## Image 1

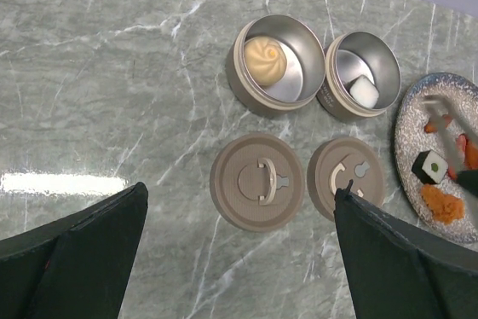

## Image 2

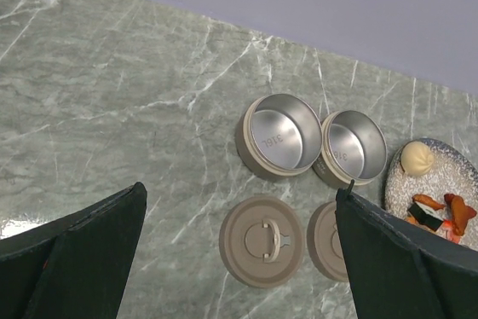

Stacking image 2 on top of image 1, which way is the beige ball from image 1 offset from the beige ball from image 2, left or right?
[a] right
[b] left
b
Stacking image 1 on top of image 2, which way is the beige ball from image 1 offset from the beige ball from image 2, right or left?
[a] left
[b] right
a
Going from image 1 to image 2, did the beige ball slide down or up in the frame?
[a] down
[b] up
a
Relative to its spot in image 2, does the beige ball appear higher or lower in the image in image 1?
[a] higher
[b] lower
a
